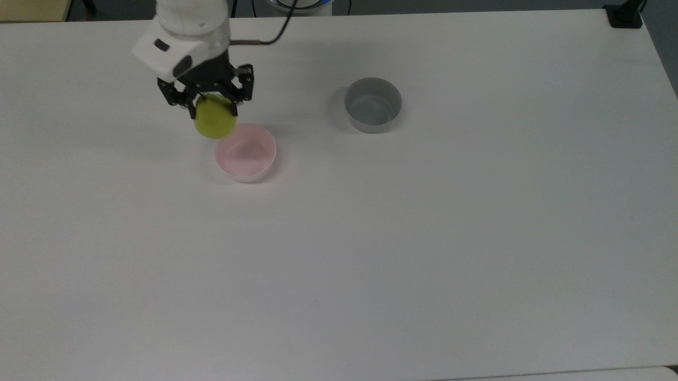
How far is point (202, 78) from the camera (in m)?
0.664
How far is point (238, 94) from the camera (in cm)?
75.9
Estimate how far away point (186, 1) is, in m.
0.534
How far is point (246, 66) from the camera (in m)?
0.722
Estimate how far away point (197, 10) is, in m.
0.553
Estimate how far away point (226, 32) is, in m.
0.621
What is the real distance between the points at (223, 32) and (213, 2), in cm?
5.4
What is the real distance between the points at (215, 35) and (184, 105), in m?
0.186
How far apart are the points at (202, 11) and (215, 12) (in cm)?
2.1
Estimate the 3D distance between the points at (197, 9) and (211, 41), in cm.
5.5
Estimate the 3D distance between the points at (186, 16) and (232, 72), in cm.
15.4
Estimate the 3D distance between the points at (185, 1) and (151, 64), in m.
0.095
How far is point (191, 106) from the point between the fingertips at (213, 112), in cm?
4.7
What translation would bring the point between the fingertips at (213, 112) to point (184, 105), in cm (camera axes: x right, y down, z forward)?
-3.3, -0.3, -5.0
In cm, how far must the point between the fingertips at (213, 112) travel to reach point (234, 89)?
6.4
